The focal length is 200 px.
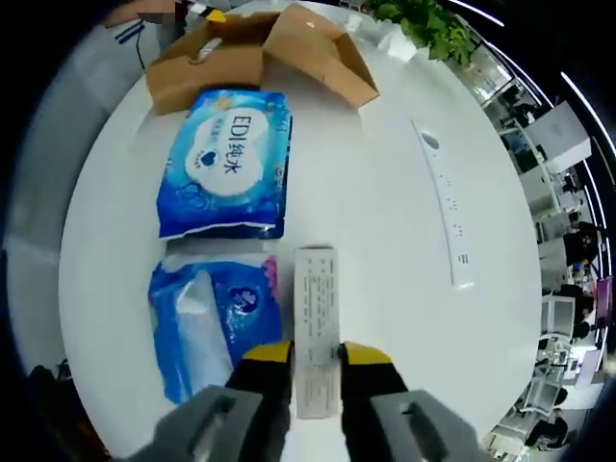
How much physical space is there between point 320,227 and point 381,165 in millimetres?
123

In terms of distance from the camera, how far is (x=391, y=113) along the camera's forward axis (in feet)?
0.90

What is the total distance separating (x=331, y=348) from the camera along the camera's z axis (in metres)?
0.11

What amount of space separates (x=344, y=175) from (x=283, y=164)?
0.08 m

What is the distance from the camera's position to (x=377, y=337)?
185 millimetres

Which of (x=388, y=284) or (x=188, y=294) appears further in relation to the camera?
(x=388, y=284)

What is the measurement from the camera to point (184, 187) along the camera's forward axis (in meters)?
0.14

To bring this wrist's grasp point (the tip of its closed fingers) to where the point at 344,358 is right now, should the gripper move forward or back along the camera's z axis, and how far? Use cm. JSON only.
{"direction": "back", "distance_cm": 3.6}

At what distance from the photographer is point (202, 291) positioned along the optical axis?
0.336 ft

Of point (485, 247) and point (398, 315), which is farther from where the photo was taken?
point (485, 247)

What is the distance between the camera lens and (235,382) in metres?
0.07

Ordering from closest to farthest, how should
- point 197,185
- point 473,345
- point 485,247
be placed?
point 197,185 < point 473,345 < point 485,247

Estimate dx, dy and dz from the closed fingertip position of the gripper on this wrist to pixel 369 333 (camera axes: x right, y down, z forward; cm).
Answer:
(4.0, 2.9, 5.6)

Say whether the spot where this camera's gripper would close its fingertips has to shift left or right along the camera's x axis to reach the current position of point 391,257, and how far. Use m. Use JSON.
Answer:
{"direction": "right", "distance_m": 0.069}

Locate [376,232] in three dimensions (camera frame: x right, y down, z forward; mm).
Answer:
(64, -16, 210)

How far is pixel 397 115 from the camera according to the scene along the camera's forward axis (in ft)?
0.91

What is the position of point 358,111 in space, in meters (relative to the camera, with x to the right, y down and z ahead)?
(0.063, -0.207, 0.252)

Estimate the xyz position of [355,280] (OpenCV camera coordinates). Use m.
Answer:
(0.038, 0.032, 0.192)

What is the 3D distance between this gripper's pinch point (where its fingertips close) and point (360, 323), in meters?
0.07

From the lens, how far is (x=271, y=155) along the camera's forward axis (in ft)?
0.54

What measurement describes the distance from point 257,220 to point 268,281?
0.04m

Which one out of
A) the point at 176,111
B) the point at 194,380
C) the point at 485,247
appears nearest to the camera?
the point at 194,380

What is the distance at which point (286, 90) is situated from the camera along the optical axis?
0.755ft

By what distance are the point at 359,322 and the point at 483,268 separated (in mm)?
252

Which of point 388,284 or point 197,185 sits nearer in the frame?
point 197,185

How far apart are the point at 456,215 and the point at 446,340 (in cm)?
18.5

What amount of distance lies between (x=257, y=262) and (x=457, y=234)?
27.5 cm
